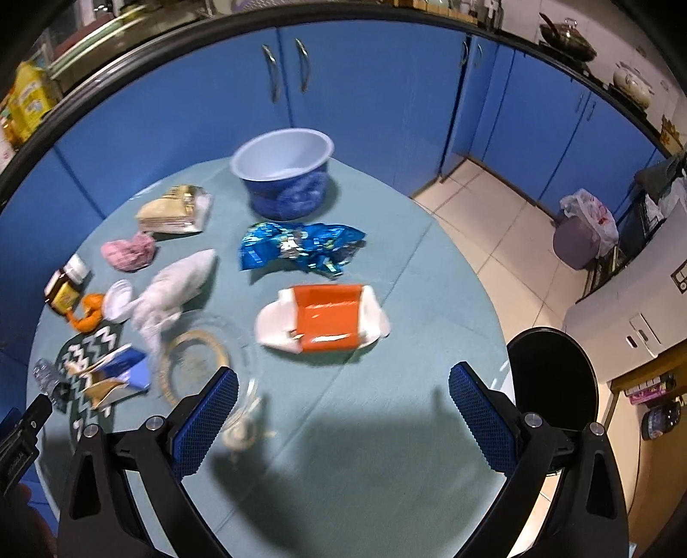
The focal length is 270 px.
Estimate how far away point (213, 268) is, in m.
0.20
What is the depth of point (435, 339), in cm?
16.4
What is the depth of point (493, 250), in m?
0.95
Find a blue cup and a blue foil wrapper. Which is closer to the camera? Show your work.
Blue cup: pixel (282, 165), depth ≈ 23.9 cm
Blue foil wrapper: pixel (318, 247), depth ≈ 17.9 cm
Comparison: 17.9 < 23.9
Closer to the camera: blue foil wrapper
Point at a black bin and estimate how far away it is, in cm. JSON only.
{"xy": [554, 380], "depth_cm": 34.5}
